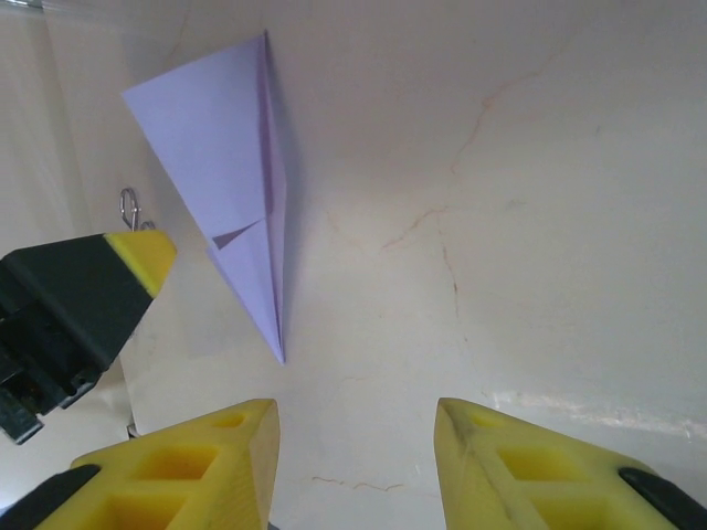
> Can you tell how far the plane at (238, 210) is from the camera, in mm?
274
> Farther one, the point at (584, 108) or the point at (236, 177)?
point at (236, 177)
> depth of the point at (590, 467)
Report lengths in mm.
64
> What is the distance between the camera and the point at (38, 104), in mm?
698
